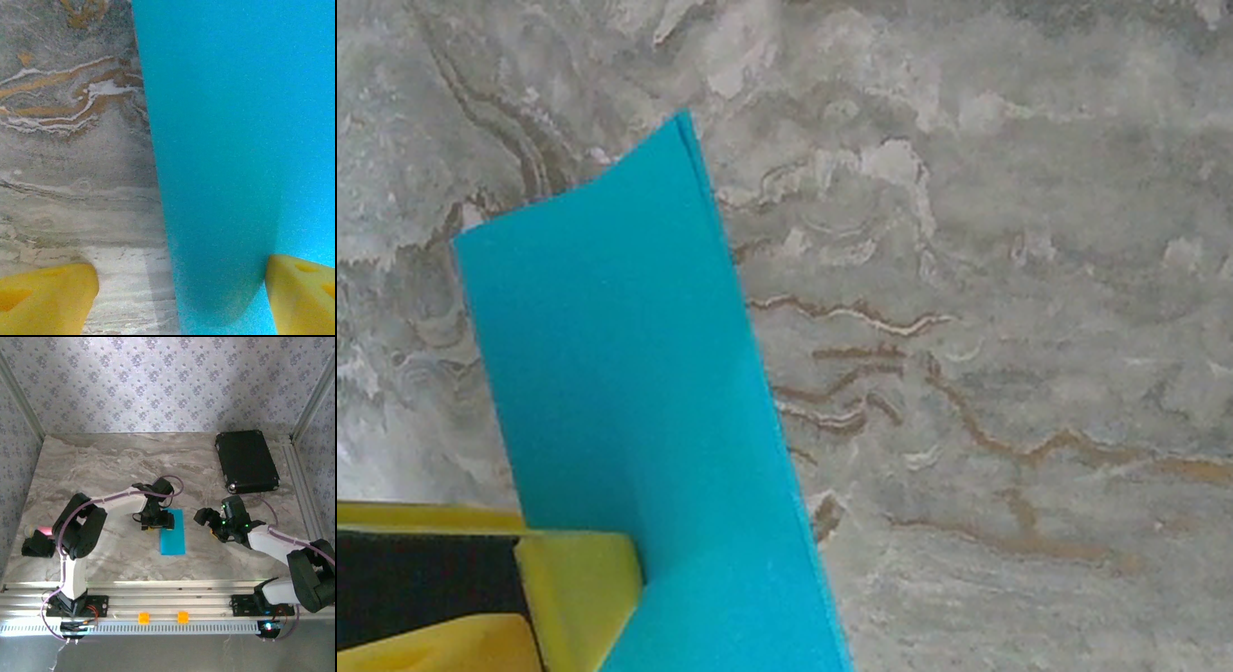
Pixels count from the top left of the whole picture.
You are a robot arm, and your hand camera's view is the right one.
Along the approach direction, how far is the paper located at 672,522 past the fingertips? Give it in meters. 0.086 m
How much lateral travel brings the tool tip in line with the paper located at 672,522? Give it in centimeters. left 5.3 cm
